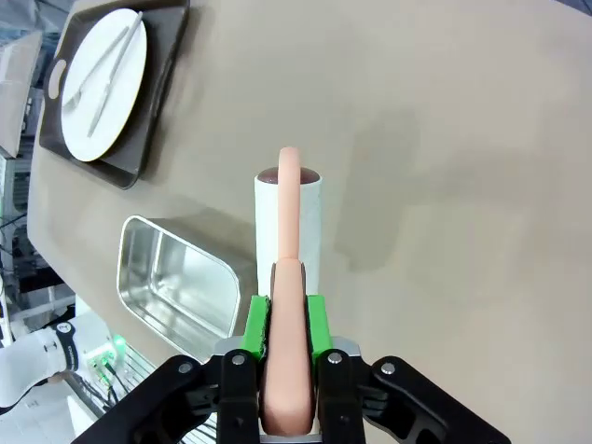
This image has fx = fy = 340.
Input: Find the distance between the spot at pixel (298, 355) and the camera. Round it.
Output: 0.12 m
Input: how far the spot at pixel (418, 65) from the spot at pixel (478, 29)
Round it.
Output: 0.07 m
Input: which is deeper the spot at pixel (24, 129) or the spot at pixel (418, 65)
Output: The spot at pixel (24, 129)
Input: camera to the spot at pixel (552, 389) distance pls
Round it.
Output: 0.24 m
